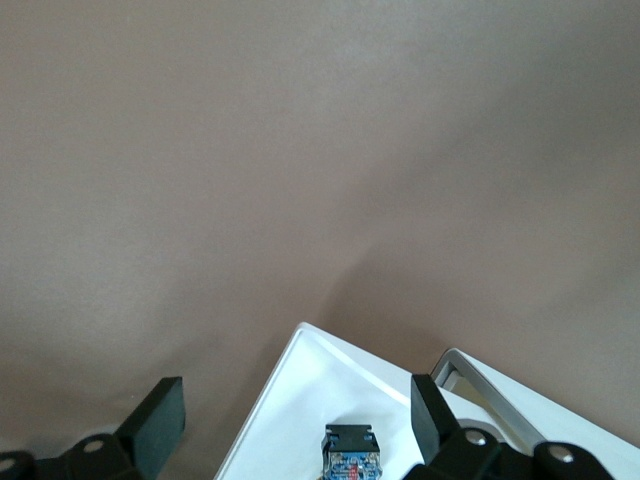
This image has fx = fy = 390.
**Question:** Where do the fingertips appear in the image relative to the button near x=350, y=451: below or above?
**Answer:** above

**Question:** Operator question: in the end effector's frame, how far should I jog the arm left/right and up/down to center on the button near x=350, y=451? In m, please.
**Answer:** right: 0.029m and down: 0.079m

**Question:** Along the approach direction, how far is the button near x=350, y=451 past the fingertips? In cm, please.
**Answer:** 6.6cm

